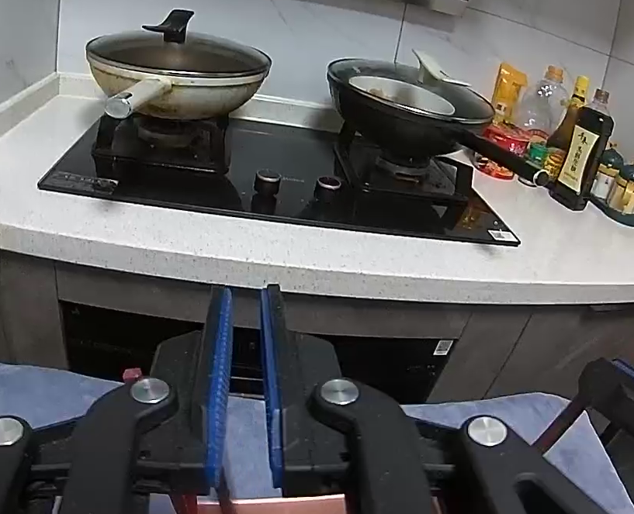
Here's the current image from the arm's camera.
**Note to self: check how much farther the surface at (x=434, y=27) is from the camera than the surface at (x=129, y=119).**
8.6 in

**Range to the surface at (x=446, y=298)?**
25.6 in

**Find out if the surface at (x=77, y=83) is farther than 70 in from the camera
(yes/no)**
No

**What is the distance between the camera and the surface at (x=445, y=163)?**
36.6 in

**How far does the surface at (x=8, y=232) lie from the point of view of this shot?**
20.0 in

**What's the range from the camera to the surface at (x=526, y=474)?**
2.4 in

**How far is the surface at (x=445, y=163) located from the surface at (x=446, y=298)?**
15.0 in

